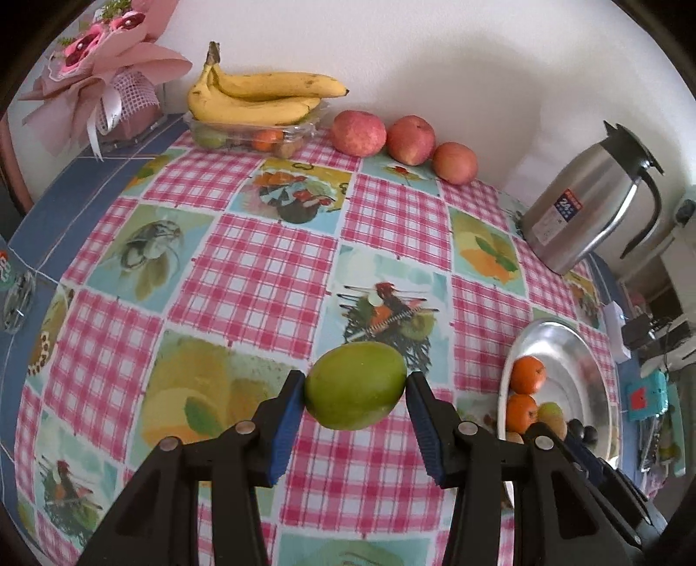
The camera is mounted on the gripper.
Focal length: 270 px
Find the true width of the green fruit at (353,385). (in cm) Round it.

4 centimetres

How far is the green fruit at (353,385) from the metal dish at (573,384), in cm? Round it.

33 centimetres

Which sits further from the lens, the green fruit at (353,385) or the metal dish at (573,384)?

The metal dish

